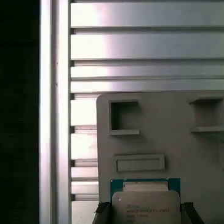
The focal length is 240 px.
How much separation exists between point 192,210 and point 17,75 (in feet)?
3.827

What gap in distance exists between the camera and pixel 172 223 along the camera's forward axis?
0.479ft

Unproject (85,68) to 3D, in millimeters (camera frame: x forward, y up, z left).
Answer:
(300, 53, 31)

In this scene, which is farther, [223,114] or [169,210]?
[223,114]

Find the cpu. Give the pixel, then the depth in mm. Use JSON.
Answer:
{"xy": [145, 220], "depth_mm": 148}

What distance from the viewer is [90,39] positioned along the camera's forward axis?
0.987 feet

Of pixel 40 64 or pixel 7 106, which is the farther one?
pixel 7 106

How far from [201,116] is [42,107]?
0.188 metres

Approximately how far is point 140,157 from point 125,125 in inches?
1.65

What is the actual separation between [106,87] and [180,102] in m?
0.090

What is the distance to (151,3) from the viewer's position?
0.298m

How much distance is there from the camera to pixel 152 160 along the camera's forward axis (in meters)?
0.269

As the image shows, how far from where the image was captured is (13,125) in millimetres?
1158

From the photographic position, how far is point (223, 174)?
0.893 ft

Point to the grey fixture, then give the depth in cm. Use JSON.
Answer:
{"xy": [181, 138], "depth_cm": 27.8}

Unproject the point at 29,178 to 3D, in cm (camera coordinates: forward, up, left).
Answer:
(113.3, -30.5, 37.3)

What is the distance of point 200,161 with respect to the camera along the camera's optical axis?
10.82 inches

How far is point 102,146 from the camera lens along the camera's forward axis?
28.4cm

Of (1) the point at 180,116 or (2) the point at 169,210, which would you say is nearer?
(2) the point at 169,210
